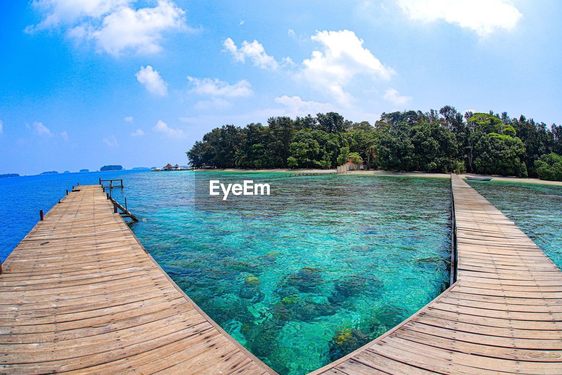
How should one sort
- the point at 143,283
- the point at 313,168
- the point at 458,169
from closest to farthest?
the point at 143,283 → the point at 458,169 → the point at 313,168

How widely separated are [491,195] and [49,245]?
94.8 feet

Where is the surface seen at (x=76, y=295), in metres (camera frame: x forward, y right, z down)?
(4.48, -3.36, 1.77)

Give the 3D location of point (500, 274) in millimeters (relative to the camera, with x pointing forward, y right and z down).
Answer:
(5091, 4277, 1679)

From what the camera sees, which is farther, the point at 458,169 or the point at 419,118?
the point at 419,118

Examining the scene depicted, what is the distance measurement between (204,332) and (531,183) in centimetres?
4369

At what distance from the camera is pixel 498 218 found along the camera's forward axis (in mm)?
9587

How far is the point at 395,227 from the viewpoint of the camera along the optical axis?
12.3 metres

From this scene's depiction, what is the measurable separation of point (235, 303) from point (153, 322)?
283 cm

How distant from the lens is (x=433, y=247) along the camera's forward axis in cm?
959

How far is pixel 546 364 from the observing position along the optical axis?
270 cm

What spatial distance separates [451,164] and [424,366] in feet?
159

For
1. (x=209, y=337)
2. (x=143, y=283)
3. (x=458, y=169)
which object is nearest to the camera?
(x=209, y=337)

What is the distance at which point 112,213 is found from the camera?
40.2 ft

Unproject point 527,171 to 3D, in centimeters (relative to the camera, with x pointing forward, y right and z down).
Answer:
(3816, 3605, -228)

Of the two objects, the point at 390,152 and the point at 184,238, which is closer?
the point at 184,238

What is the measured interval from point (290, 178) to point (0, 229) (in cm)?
3373

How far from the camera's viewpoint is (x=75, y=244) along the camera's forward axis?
7450mm

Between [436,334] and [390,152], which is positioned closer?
[436,334]

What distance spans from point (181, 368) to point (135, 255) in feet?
14.7

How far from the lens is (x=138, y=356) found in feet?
9.57

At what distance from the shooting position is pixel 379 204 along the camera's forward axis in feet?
60.3

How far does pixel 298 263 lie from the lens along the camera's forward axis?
8.28 meters
